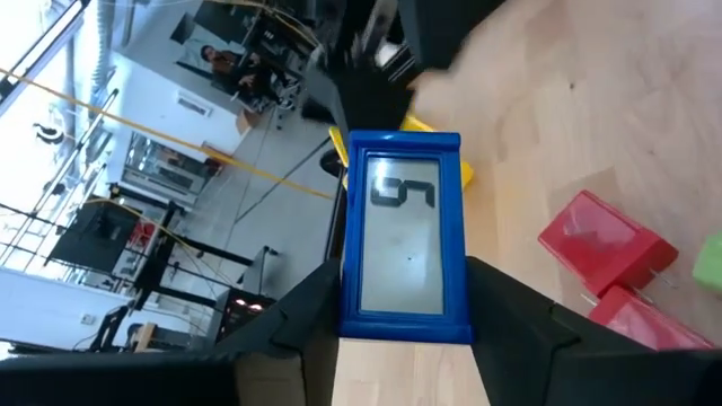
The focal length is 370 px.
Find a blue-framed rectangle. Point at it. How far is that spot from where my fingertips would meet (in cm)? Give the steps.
Where the fingertips would meet: pixel (397, 270), depth ~ 11.0 cm
Blue-framed rectangle: pixel (405, 238), depth ~ 9.8 cm
Forward = object depth - fingertip depth = 9.8 - 11.0 = -1.2 cm
Right of the fingertips ~ 0.1 cm
Down from the fingertips ~ -1.1 cm
Distance = sqrt(forward**2 + right**2 + down**2) = sqrt((-1.2)**2 + 0.1**2 + (-1.1)**2) = 1.6 cm
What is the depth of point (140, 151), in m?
4.849
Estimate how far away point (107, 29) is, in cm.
448.7
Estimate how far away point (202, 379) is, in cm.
3.6
